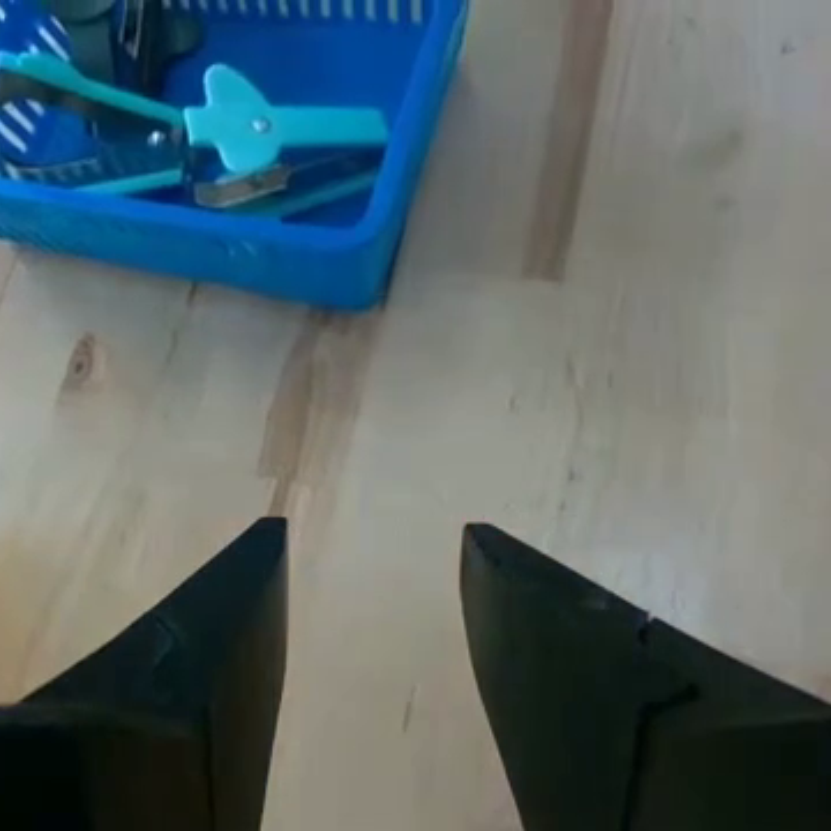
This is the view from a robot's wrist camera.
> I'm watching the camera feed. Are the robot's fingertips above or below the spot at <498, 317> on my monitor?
Below
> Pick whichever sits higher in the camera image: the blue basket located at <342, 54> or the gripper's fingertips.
The blue basket located at <342, 54>
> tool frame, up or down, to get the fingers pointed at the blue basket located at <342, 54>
Up
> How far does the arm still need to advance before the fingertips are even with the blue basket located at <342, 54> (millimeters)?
About 159 mm
